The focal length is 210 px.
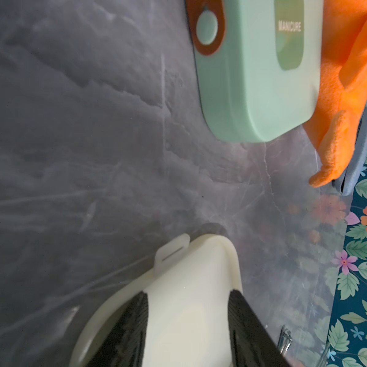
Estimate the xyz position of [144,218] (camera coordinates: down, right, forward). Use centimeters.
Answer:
(1.5, -1.8, 9.6)

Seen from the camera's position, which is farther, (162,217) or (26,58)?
(162,217)

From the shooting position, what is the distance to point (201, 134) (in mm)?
114

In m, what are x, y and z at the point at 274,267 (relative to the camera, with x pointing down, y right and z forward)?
(0.082, 0.094, 0.208)

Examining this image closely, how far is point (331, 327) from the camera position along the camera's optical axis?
58.2 cm

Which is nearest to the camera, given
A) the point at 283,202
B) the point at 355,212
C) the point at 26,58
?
the point at 26,58

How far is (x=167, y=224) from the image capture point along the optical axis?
10.5cm

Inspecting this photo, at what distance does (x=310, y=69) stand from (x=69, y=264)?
17.5 centimetres

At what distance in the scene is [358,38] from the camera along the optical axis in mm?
136

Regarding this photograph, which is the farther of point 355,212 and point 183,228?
point 355,212

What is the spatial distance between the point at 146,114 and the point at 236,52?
0.047 metres

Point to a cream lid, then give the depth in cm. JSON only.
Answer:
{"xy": [193, 270], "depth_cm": 11.9}

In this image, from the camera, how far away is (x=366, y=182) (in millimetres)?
557

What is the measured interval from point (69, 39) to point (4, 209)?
5.4 centimetres

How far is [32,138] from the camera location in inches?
2.58

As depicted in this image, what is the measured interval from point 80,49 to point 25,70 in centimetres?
1.8

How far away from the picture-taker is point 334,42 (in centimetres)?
14.7

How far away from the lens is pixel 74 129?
7.3 centimetres
